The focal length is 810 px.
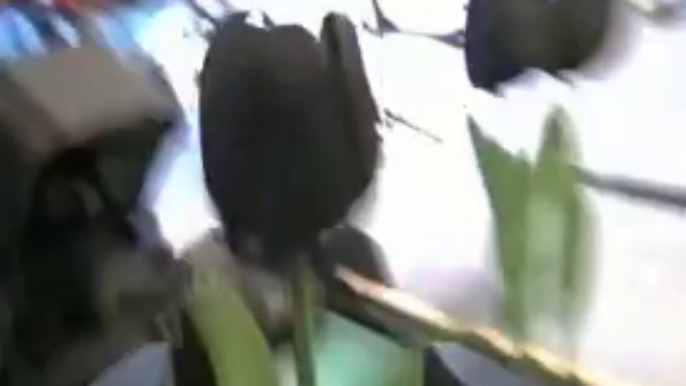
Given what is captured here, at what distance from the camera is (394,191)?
2.532 meters

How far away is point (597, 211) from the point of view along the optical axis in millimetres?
2192

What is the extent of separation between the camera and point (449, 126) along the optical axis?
2.787 m

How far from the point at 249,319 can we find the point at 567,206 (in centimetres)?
15.9

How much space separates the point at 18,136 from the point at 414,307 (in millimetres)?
493

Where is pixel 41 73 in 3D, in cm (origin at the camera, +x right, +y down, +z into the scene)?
(-7.4, -2.9, 19.4)

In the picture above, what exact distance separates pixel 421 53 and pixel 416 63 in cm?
9.9

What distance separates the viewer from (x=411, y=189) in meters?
2.520

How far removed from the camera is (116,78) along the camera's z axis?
0.669ft

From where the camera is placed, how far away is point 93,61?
0.674 ft

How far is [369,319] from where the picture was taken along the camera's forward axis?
65.6 centimetres

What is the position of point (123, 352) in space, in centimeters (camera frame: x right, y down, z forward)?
(-5.6, 4.1, 20.3)

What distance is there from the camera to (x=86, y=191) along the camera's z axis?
0.205 metres

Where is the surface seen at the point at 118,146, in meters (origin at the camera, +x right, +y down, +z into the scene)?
(-0.057, -0.012, 0.201)

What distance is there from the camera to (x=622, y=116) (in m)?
2.563

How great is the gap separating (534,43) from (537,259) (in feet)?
0.268
